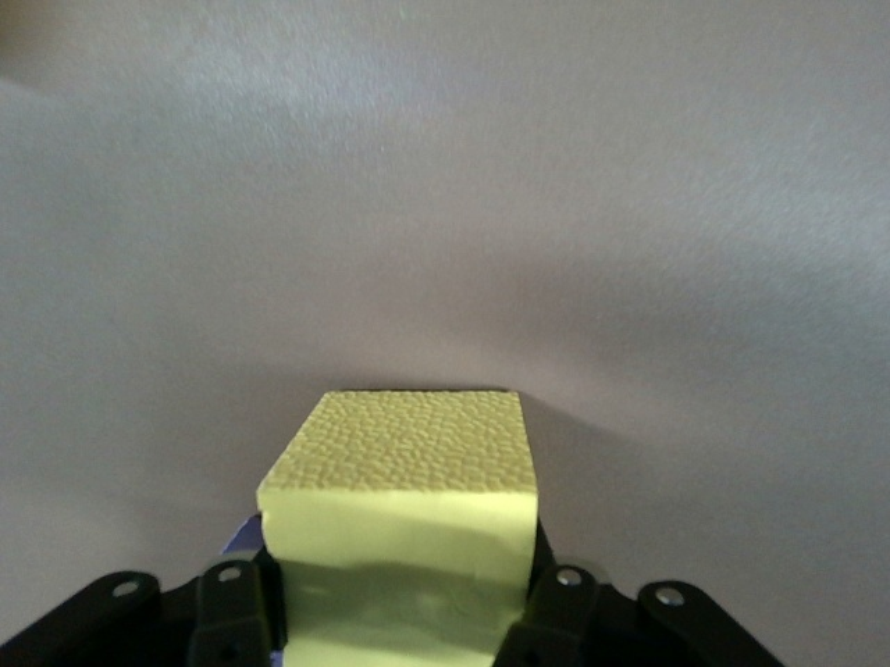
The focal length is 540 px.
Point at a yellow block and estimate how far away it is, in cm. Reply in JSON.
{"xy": [399, 496], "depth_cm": 11.4}
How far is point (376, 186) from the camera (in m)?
0.158
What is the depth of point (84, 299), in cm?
17.7
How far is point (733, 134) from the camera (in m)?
0.145
